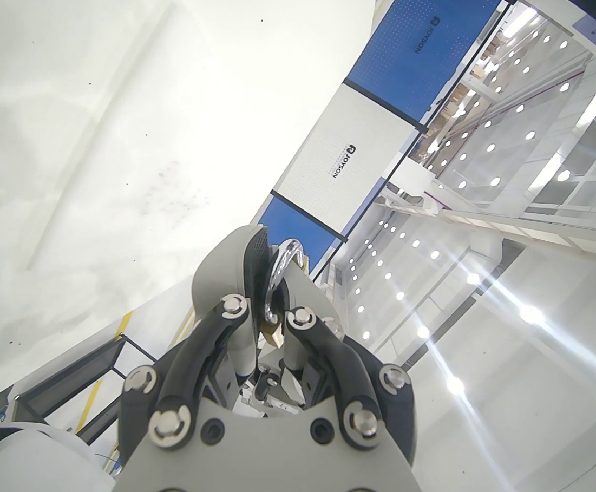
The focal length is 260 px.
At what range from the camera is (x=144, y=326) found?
255.8 cm

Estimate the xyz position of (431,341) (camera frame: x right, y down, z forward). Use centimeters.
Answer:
(407.5, 292.4, 803.3)

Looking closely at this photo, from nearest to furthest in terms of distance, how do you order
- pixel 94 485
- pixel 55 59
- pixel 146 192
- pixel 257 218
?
pixel 55 59 → pixel 146 192 → pixel 94 485 → pixel 257 218

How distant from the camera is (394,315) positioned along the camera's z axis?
924.8cm

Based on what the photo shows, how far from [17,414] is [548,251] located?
9413 millimetres

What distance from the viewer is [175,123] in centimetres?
19.9

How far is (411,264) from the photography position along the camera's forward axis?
32.135ft

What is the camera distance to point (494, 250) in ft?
24.787

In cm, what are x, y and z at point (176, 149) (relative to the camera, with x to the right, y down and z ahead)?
(-10.7, -8.5, 21.9)

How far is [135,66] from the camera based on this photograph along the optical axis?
140mm

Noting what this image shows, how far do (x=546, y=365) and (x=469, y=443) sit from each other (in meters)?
2.605

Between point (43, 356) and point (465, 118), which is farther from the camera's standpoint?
point (465, 118)

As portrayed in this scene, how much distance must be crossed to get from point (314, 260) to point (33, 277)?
3.201 metres

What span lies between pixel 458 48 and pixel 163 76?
3.421m

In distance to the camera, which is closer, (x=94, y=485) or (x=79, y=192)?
(x=79, y=192)

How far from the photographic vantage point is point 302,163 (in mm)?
3110

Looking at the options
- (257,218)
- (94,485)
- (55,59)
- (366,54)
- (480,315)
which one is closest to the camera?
(55,59)

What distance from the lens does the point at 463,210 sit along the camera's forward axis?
8543 millimetres

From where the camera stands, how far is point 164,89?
0.555 ft

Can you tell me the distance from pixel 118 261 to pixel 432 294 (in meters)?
9.536

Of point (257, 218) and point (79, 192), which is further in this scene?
point (257, 218)

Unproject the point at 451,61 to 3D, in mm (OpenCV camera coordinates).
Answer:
(1508, -1809, 2587)

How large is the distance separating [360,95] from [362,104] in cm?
9.7
